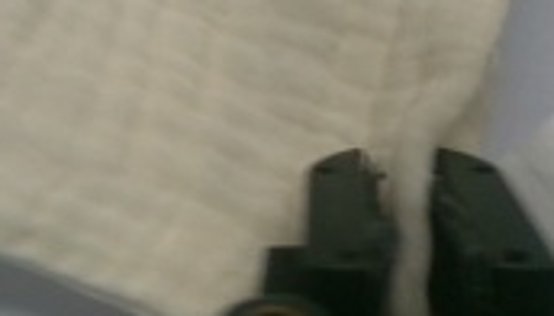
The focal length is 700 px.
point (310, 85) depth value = 12.4 cm
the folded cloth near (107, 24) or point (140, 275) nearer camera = Point (140, 275)
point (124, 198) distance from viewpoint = 11.2 cm
